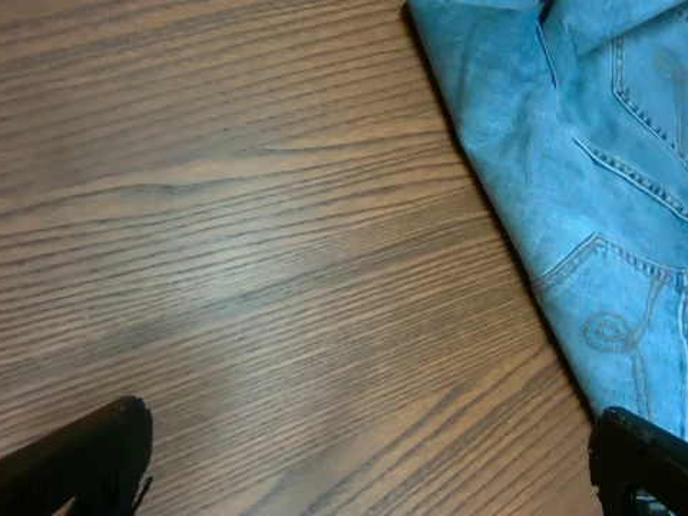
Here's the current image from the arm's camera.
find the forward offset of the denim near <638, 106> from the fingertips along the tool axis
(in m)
around 0.285 m
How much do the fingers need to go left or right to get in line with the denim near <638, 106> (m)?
0.195 m to the right
